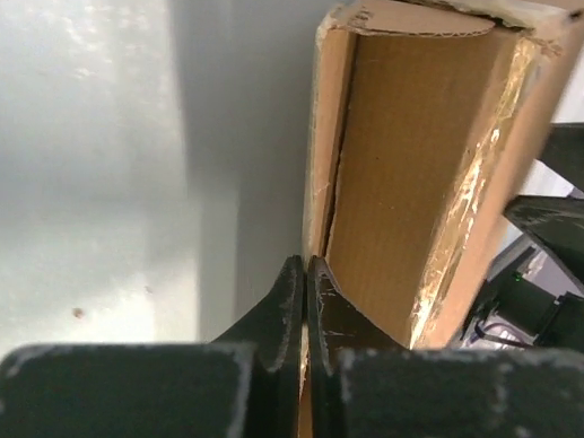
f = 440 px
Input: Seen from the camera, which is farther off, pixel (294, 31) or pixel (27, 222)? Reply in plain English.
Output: I'd go with pixel (294, 31).
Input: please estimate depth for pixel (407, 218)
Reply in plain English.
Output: It's 14.3 centimeters away.
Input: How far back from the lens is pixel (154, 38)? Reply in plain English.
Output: The camera is 9.5 centimeters from pixel (154, 38).
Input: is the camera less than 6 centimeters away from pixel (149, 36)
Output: No
